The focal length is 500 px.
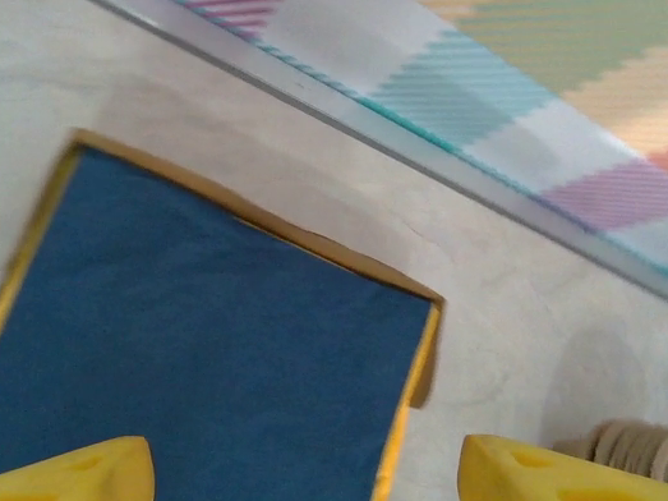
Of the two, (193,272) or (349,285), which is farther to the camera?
(349,285)

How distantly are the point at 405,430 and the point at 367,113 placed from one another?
0.724 feet

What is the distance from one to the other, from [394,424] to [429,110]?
8.51 inches

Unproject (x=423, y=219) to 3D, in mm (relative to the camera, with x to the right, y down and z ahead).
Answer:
(62, -22, 359)

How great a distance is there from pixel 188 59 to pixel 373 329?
0.620 ft

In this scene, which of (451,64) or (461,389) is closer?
(451,64)

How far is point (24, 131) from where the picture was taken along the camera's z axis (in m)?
0.243

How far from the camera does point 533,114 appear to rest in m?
0.343

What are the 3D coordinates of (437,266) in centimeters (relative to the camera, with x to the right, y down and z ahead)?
(7.2, 1.2, 35.9)

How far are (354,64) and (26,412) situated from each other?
27.4 cm

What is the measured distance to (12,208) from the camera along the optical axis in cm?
23.4

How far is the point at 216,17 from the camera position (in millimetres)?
318

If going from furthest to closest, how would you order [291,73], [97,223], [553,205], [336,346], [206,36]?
[553,205]
[291,73]
[206,36]
[336,346]
[97,223]

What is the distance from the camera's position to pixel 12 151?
0.783 feet

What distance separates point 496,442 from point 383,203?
0.268m

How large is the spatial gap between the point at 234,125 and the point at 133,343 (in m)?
0.145

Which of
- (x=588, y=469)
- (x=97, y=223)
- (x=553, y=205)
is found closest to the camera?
(x=588, y=469)

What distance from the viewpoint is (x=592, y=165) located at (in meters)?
0.384

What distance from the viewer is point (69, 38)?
26.1cm

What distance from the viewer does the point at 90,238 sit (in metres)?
0.211

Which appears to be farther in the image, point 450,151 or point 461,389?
point 450,151

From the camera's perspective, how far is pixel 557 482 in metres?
0.071

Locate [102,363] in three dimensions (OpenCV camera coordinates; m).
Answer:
(-0.101, 0.049, 0.211)
